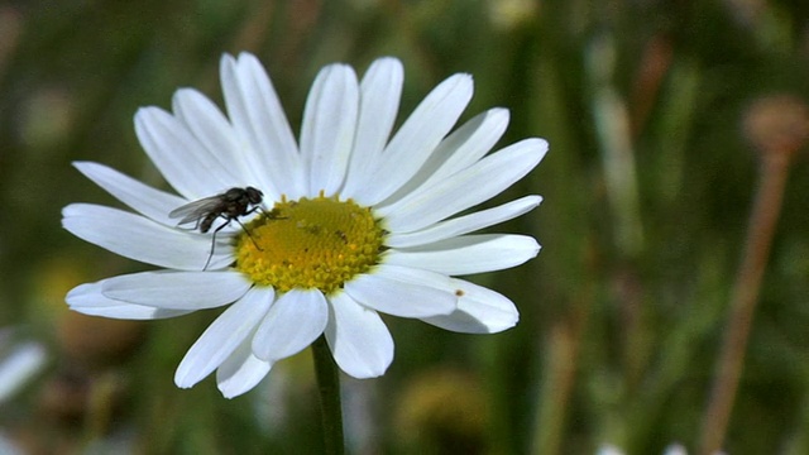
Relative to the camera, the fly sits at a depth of 5.1 in.
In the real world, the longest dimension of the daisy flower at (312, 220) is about 1.5 in.
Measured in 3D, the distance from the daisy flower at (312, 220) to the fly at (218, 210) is 0.3 in.
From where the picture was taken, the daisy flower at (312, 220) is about 5.1 in away.
